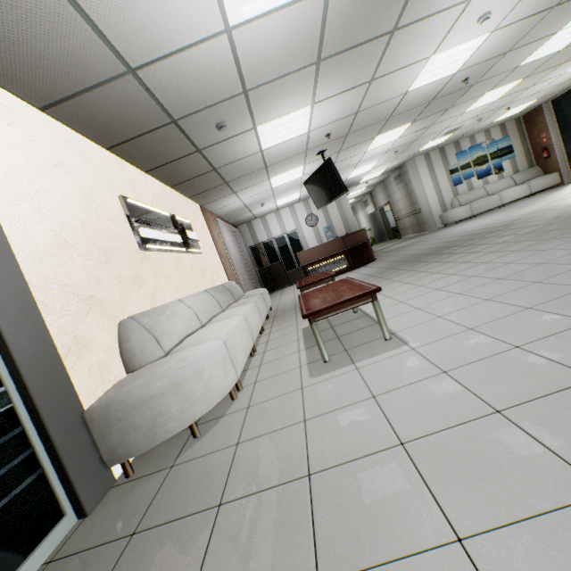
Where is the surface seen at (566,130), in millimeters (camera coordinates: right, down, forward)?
(10591, -5824, 10742)

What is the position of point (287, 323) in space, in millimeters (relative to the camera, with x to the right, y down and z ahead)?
(41, 696, 5242)

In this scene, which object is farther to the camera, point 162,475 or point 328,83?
point 328,83

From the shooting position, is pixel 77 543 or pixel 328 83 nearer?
pixel 77 543

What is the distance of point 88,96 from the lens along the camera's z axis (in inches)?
112

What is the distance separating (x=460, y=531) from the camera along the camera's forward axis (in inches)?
38.4

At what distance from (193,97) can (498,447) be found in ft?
13.7

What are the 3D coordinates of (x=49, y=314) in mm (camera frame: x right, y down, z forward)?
(-1734, 213, 2098)

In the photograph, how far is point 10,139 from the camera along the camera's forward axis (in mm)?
2330

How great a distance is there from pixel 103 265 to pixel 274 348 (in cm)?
227

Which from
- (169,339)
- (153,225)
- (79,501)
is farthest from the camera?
(153,225)

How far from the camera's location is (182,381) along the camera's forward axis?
222 cm

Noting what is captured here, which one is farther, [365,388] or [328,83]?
[328,83]

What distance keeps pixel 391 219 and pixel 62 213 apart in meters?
20.2

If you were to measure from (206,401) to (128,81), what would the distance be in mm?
3151

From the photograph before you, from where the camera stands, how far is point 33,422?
177cm

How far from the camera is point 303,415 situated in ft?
6.70

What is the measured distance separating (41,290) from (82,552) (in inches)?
65.7

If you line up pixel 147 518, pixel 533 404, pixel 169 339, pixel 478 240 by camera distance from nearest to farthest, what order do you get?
pixel 533 404, pixel 147 518, pixel 169 339, pixel 478 240

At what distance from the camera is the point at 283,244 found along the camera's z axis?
40.1 ft

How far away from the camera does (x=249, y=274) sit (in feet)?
34.8

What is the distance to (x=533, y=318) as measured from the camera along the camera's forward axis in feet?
7.17

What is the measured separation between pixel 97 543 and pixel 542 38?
30.5 feet
